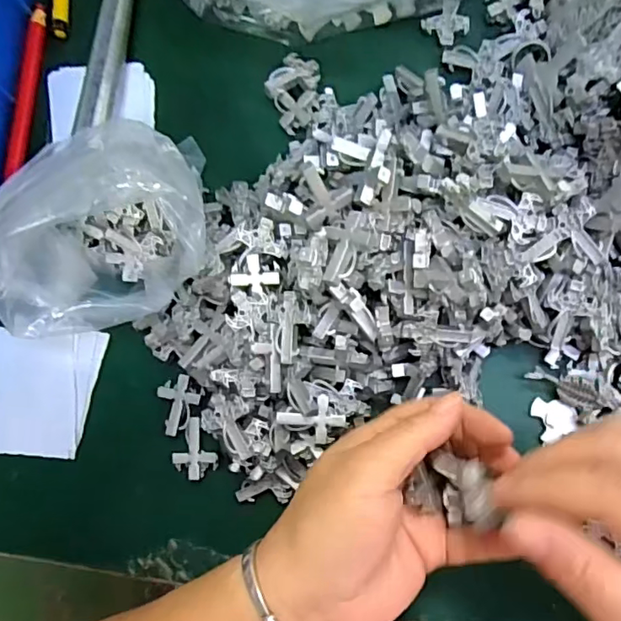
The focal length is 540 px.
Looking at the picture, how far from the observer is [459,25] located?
0.33 m

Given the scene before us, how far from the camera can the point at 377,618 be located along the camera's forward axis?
0.21 metres

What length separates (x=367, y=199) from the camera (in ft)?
0.86

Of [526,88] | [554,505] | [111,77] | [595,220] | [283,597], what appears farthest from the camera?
[111,77]

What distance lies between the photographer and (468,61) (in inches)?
12.82

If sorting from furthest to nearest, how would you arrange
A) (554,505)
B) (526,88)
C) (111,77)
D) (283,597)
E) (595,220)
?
(111,77) → (526,88) → (595,220) → (283,597) → (554,505)

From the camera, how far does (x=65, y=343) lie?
1.083 ft

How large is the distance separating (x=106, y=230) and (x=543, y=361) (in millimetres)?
246

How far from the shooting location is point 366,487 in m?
0.20

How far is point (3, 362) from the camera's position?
0.34 meters

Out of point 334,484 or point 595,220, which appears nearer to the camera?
point 334,484

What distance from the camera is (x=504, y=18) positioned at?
33.3cm

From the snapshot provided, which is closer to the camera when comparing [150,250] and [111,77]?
[150,250]

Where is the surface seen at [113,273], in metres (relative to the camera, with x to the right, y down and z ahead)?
(-0.106, -0.017, 0.316)

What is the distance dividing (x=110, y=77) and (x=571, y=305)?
285mm

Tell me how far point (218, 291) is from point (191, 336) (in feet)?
0.09

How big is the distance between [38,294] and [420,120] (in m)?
0.22

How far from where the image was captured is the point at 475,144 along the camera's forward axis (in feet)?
0.85

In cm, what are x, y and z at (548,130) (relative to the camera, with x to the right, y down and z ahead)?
(12.9, -9.4, 29.9)

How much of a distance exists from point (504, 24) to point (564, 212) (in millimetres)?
132

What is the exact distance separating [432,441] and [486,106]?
0.610 feet

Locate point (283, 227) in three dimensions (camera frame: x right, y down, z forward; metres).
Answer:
(-0.012, -0.039, 0.283)
